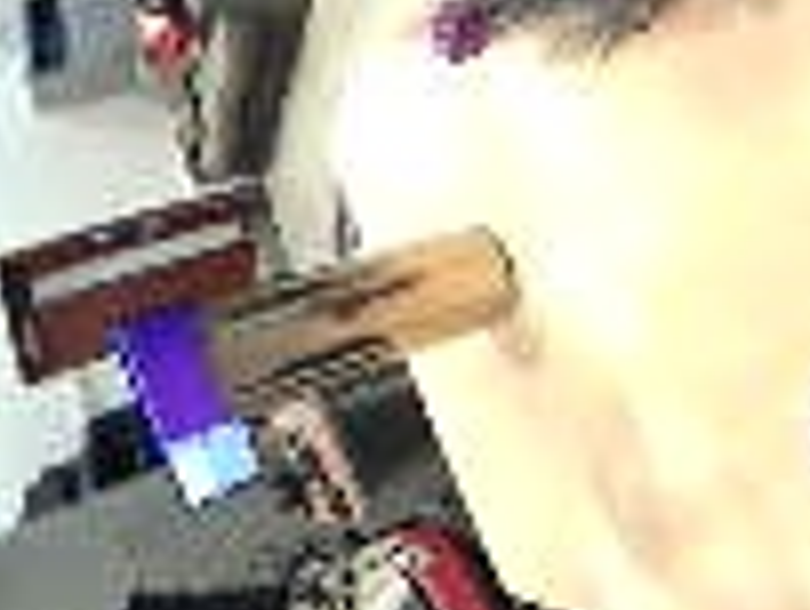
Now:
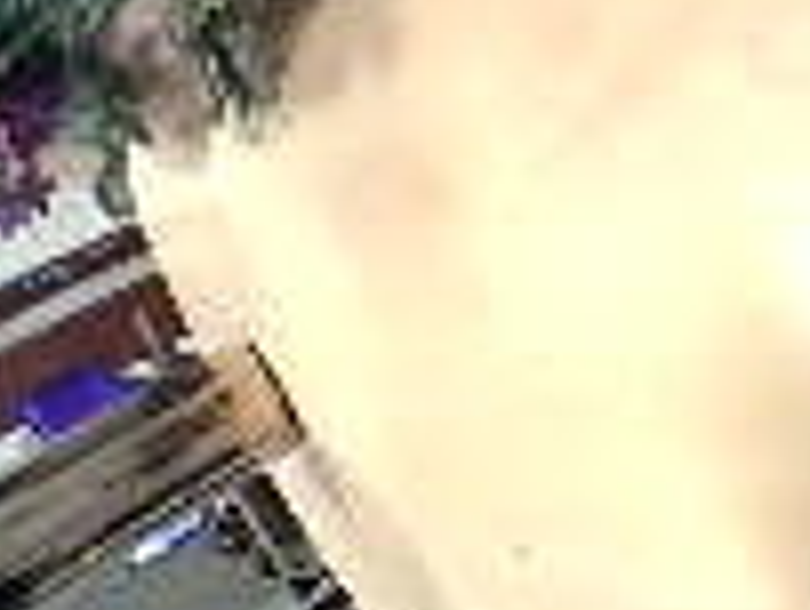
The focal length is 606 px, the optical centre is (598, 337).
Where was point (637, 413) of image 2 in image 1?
out of view
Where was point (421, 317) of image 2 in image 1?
[742, 156]
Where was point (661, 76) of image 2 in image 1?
out of view
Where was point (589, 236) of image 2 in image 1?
out of view
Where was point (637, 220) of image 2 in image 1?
out of view
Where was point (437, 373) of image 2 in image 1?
[741, 193]
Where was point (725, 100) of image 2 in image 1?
out of view
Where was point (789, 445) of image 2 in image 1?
out of view
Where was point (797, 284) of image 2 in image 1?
out of view
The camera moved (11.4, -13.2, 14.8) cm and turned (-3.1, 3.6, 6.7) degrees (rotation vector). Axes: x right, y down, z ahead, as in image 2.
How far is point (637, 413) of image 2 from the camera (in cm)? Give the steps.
In image 1: out of view, so can't triangulate
Depth by eye ≈ 15.0 cm
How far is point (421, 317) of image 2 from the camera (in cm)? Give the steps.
In image 1: (742, 156)
Lens distortion: small
Without the rotation = (742, 156) rotated by (3.1, -3.6, -6.7) degrees = (681, 109)
Disparity in x = 681 - 421 = 260 px
Pixels from centre = 681 - 598 = 83 px
Depth = (focal length * move right - pixels from centre * move ahead) / disparity = (606 * 11.4 - 83 * 14.8) / 260 = (6908.4 - 1228.4) / 260 = 5680 / 260 = 21.8 cm
